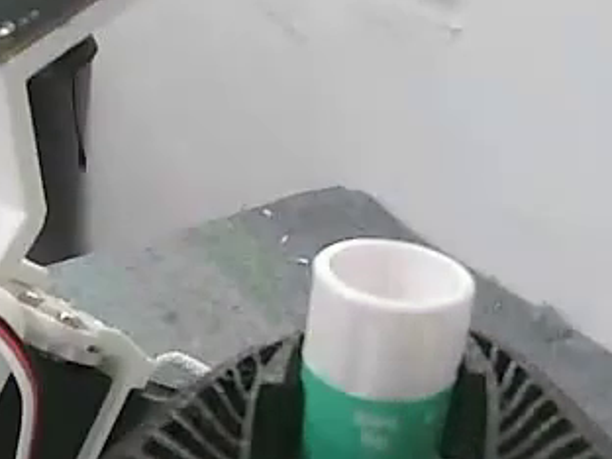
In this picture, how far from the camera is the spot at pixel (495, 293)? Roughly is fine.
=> About 25 inches.
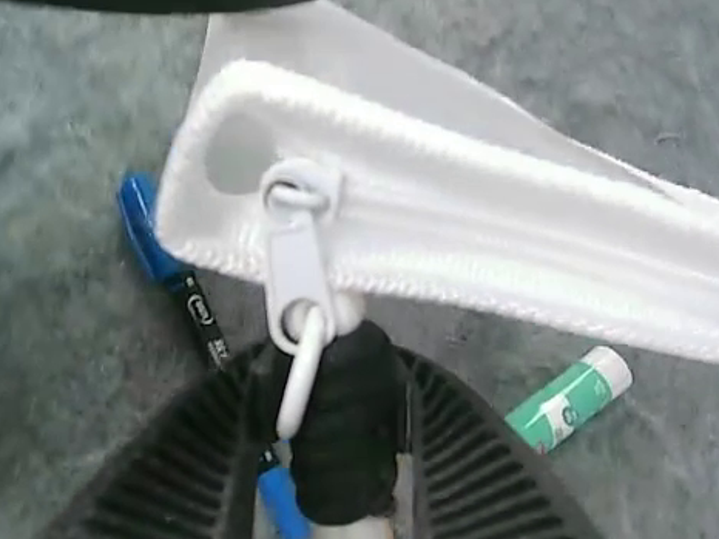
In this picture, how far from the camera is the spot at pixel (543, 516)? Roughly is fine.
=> About 3 inches.
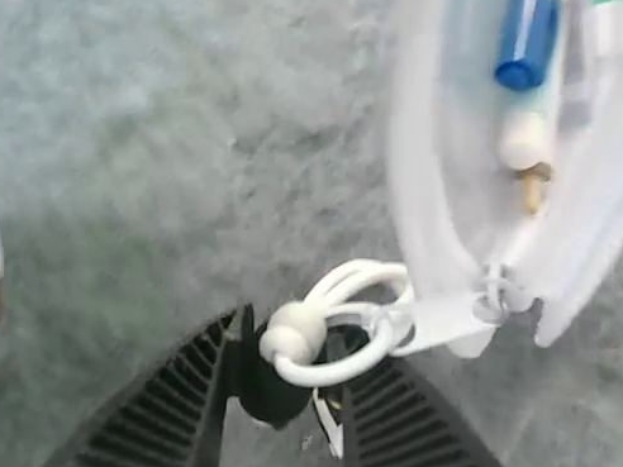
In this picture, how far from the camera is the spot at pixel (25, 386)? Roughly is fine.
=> About 7 inches.
